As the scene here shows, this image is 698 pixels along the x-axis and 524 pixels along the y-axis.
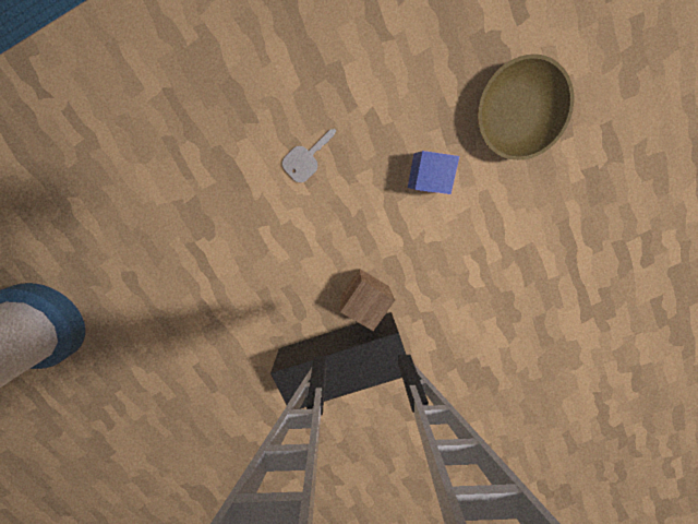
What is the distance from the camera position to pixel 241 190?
0.930 ft

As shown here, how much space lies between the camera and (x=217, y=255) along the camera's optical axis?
11.85 inches

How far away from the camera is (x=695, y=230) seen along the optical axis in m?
0.307

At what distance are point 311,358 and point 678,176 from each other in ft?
1.310

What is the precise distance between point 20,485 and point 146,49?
1.767ft

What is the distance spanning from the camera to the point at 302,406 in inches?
11.89

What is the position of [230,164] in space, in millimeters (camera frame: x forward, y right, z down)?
(276, -110, -90)

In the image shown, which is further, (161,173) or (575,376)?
(575,376)

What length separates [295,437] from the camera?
0.369 m

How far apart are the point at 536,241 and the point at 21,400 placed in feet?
1.957

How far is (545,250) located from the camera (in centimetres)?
30.9

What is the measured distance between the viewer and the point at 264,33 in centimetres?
24.8

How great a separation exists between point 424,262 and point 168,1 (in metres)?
0.314

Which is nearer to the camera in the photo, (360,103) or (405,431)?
(360,103)

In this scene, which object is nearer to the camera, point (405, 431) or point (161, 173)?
point (161, 173)

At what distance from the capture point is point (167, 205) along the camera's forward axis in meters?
0.286

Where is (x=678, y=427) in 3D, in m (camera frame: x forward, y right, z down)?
(0.382, 0.421, 0.211)
